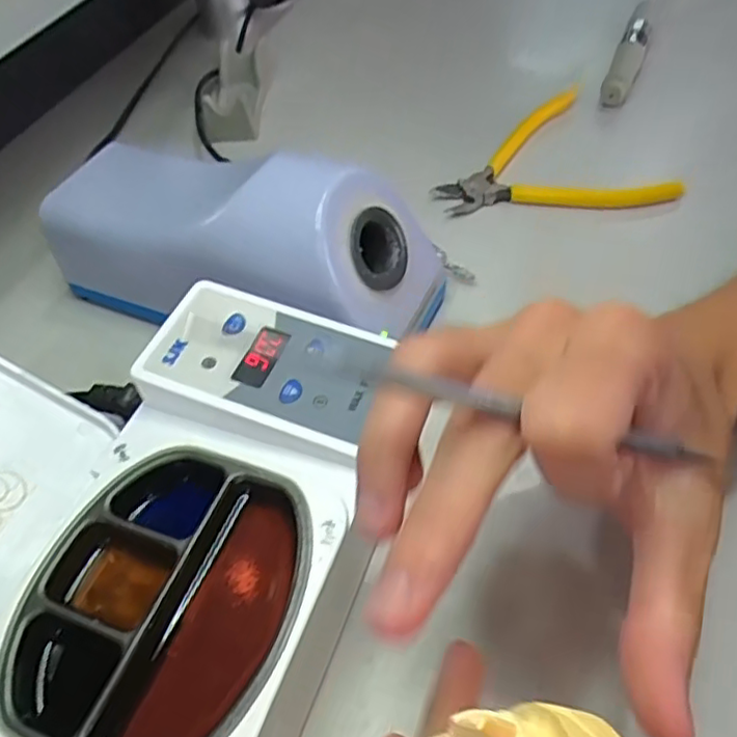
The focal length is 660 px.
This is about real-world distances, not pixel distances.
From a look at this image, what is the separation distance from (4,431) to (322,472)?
0.466 feet

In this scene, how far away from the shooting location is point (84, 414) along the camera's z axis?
11.57 inches

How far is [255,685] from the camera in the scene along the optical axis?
20.6 cm

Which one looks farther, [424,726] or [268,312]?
[268,312]

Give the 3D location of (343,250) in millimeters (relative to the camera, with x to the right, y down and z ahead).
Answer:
(-12, -53, 297)

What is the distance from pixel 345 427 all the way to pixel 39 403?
0.459ft

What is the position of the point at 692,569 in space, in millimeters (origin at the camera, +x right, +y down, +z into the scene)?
(86, 53, 174)

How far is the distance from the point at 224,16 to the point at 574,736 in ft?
2.150

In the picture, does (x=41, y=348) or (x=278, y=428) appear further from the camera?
(x=41, y=348)

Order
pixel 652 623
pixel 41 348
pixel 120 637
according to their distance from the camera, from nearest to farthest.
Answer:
pixel 652 623 < pixel 120 637 < pixel 41 348

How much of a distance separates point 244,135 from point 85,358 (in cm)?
21.9

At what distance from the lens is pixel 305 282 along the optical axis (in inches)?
11.75

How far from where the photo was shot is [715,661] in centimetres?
24.8

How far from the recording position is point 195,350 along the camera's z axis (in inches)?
10.89

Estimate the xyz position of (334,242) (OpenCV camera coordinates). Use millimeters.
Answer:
(-15, -57, 295)

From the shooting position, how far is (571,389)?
154 millimetres

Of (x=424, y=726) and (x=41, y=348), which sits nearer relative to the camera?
(x=424, y=726)

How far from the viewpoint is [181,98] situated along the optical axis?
50.5cm

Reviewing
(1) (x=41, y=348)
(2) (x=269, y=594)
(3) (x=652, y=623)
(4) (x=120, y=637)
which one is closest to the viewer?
(3) (x=652, y=623)

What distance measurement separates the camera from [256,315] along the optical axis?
288mm

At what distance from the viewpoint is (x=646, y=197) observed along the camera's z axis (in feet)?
1.357

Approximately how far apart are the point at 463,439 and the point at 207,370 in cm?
14.1

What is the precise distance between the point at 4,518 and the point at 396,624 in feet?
0.641
